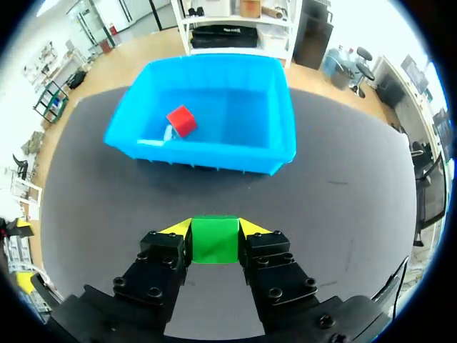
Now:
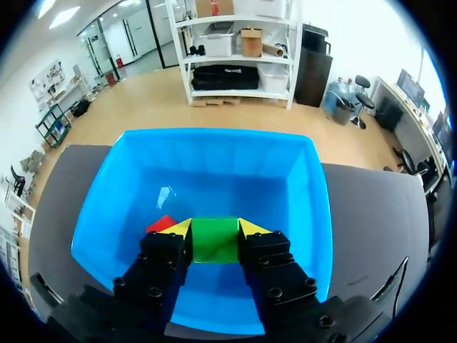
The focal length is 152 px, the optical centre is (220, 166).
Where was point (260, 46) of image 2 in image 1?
[259, 8]
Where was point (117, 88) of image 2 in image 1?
[113, 55]
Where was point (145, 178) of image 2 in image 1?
[161, 97]
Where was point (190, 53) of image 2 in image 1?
[188, 14]
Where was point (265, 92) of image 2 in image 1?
[264, 51]
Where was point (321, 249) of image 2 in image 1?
[283, 112]
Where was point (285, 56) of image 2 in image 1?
[285, 19]
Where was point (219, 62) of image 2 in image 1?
[218, 22]
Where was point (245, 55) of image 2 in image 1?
[244, 16]
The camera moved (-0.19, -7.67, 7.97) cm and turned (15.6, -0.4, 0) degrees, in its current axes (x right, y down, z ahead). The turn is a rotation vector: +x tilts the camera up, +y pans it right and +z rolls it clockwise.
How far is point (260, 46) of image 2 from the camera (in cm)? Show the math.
Match in image 1: (259, 8)
Lens distortion: too large to triangulate
Estimated depth ≈ 93.2 cm
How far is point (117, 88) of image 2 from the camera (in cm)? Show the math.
Match in image 1: (113, 55)
Lens distortion: too large to triangulate
Estimated depth ≈ 239.7 cm
